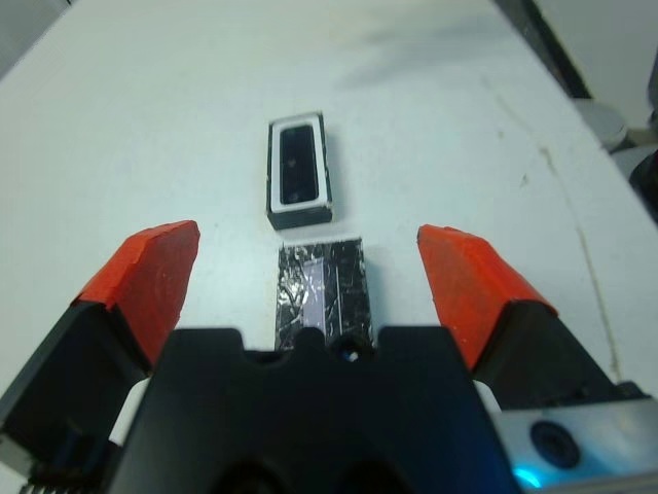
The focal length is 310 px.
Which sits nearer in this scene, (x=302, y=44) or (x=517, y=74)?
(x=517, y=74)

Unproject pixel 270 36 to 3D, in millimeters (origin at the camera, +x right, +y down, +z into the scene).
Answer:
(-51, -287, 396)

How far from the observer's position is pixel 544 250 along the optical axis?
19.4cm

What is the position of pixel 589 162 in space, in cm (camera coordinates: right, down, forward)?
(20.1, -7.0, 21.8)

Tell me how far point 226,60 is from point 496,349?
1.449ft

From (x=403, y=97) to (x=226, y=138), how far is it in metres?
0.18

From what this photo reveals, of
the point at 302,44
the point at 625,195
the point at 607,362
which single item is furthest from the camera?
the point at 302,44

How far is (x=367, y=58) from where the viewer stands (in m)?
0.33

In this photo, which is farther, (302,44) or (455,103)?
(302,44)

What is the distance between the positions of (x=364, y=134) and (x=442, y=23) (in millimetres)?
189

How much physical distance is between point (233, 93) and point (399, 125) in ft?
0.64

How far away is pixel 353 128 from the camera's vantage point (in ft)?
0.93

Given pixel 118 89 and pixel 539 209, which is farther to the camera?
pixel 118 89

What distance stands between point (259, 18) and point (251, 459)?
0.54m

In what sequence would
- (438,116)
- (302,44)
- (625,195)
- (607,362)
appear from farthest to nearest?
(302,44) > (438,116) > (625,195) > (607,362)

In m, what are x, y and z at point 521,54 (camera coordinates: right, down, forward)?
(0.200, -0.195, 0.288)

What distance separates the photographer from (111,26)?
528mm

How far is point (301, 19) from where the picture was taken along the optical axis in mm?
403

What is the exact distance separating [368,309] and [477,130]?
0.19m

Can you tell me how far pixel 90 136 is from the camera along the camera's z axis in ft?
1.19

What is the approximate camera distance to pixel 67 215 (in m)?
0.30

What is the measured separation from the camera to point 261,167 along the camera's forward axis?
0.921 ft

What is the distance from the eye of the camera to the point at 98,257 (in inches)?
10.43
